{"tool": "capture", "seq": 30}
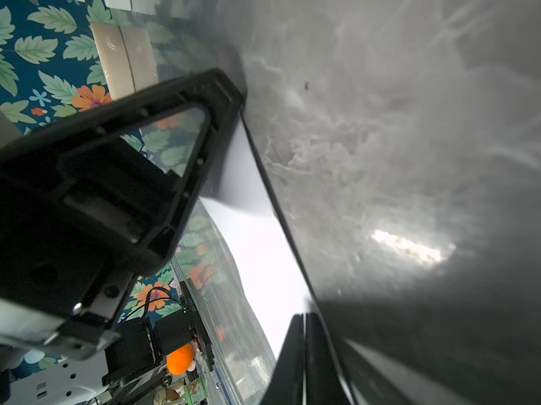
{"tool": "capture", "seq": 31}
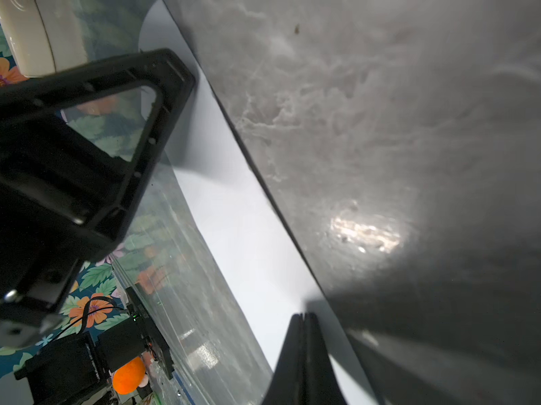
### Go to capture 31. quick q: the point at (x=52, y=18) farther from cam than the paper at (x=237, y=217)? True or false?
true

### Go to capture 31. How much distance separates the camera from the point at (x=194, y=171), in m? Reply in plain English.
The camera is separated from the point at (x=194, y=171) by 0.126 m.

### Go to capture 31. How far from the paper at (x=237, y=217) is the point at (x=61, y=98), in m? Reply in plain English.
A straight line from the point at (x=61, y=98) to the paper at (x=237, y=217) would be 0.077 m long.

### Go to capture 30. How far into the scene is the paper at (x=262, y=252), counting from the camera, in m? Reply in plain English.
The camera is separated from the paper at (x=262, y=252) by 0.126 m.

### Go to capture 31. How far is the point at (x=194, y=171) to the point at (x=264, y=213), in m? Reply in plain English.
Measured in 3D, the distance from the point at (x=194, y=171) to the point at (x=264, y=213) is 0.054 m.

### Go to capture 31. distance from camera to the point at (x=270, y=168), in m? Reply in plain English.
The distance from the camera to the point at (x=270, y=168) is 0.082 m.

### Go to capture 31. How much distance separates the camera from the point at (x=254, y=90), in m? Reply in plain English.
The z-distance from the camera to the point at (x=254, y=90) is 0.078 m.

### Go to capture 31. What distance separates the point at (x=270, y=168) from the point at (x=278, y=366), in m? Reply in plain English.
From the point at (x=270, y=168) to the point at (x=278, y=366) it is 0.058 m.

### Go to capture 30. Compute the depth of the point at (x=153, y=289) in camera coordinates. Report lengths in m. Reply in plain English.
Measured from the camera, the point at (x=153, y=289) is 0.767 m away.

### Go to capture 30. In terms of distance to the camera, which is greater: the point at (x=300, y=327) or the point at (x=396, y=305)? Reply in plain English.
Out of the point at (x=300, y=327) and the point at (x=396, y=305), the one further from the camera is the point at (x=300, y=327).

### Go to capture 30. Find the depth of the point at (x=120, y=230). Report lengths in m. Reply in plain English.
The picture puts the point at (x=120, y=230) at a depth of 0.102 m.

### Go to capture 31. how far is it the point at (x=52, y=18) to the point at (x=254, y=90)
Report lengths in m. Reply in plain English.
The actual distance between the point at (x=52, y=18) and the point at (x=254, y=90) is close to 0.326 m.

